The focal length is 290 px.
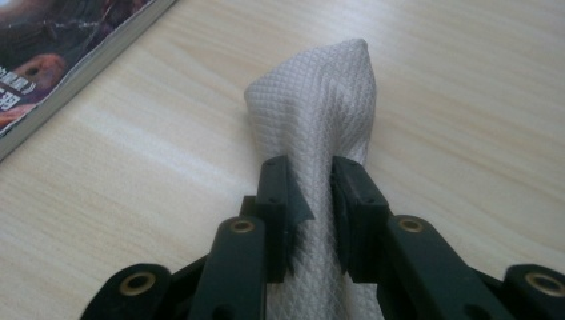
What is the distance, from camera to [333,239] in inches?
3.22

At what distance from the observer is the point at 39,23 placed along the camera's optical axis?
14.3 cm

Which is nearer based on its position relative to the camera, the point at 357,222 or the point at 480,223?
the point at 357,222

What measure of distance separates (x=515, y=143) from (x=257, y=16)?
156 millimetres

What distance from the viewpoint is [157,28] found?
0.520ft

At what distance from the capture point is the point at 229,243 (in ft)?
0.20

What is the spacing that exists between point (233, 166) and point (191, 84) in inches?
1.95

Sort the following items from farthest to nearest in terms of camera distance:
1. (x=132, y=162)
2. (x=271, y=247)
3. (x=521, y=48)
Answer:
1. (x=521, y=48)
2. (x=132, y=162)
3. (x=271, y=247)

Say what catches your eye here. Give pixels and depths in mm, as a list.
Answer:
- white cloth [313,112]: 93 mm

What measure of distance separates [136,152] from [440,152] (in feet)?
0.47

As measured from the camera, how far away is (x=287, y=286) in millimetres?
78

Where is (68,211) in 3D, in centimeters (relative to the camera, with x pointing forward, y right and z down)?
(11.3, -8.4, 2.0)

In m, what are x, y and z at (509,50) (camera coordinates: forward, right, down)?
(0.179, 0.142, -0.069)

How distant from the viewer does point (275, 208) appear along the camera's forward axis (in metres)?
0.07

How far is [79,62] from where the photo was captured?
0.14 m

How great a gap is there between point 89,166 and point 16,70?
0.06m

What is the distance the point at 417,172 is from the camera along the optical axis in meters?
0.14

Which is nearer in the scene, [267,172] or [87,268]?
[267,172]
